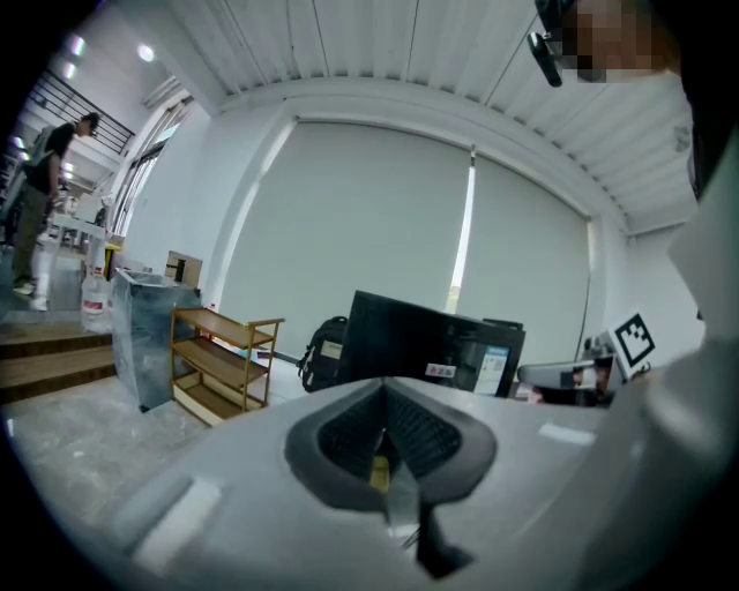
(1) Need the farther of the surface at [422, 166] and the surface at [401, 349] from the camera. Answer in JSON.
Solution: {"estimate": "surface at [422, 166]"}
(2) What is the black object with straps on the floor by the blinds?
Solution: A backpack
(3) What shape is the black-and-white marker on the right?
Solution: Square
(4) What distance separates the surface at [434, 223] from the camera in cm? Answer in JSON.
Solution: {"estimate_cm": 127}
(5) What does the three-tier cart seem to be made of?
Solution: It seems to be made of wood.
